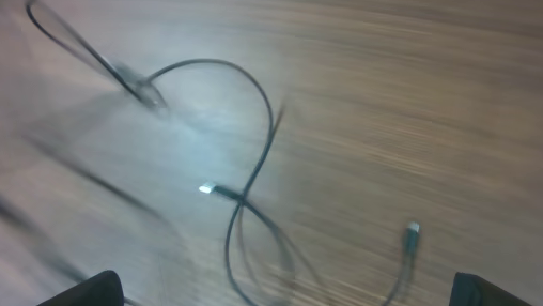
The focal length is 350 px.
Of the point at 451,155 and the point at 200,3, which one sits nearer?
the point at 451,155

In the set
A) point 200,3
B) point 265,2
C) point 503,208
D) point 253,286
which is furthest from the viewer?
point 200,3

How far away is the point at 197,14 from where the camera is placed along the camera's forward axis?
43.8cm

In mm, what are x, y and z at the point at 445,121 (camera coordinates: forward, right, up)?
(319, 165, 30)

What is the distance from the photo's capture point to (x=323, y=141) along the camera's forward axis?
13.96 inches

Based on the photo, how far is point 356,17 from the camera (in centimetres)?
36.8

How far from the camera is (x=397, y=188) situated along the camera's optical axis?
1.057 feet

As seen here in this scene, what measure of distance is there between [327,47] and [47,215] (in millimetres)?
406

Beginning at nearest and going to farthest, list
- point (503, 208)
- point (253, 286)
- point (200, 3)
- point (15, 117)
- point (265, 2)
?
point (503, 208) → point (253, 286) → point (265, 2) → point (200, 3) → point (15, 117)

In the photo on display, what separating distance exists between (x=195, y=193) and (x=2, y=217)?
292 mm

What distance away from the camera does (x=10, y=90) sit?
0.52 metres

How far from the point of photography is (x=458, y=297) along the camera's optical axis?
9.0 centimetres

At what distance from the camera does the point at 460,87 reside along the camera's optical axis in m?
0.32

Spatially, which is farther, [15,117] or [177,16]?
[15,117]

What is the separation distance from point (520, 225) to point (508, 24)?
0.19 meters

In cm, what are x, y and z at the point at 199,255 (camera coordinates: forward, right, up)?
(37.6, -7.7, -11.1)

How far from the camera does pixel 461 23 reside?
1.088 feet

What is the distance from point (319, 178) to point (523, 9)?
252 mm

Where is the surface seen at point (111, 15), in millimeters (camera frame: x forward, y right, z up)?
(485, -215, 186)

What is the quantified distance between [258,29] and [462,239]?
307mm

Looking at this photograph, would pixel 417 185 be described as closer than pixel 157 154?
Yes

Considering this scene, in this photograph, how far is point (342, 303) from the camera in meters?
0.32
